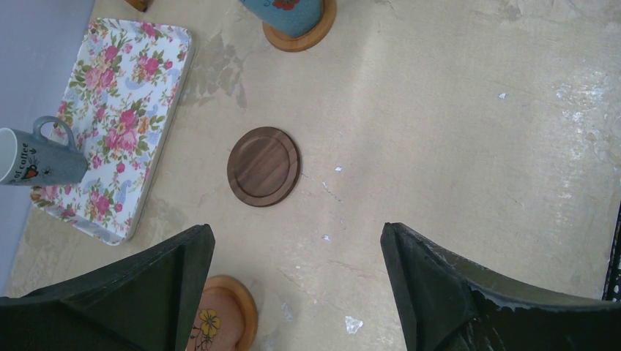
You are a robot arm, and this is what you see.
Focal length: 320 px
On a round trip from its current spot to the cup and back, does the gripper's outbound leg head left in the camera view? Answer in JSON.
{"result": "yes"}

If the gripper swept sideways toward the cup, which of its sides, left or right, would the gripper reach first, as seen from the camera? Answer in JSON.
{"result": "right"}

